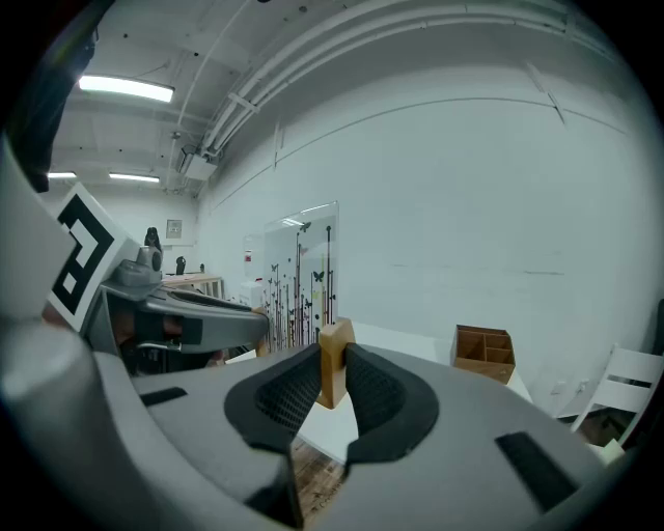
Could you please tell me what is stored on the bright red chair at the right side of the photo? The chair at the right is white, not red, and nothing is clearly visible on its seat.
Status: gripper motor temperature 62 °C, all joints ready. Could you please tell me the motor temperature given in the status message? 62 °C
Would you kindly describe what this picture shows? A wide-angle view from a gripper shows a white-walled room with pipes and lights on the ceiling, a clear panel decorated with stems and butterflies, a brown compartmented organizer and a white chair.
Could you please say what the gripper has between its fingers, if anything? The gripper is holding a light tan, wooden-looking block between its black fingers.
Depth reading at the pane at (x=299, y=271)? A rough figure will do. 118 mm
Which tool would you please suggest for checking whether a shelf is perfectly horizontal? A spirit level
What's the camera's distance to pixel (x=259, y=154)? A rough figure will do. 1702 mm
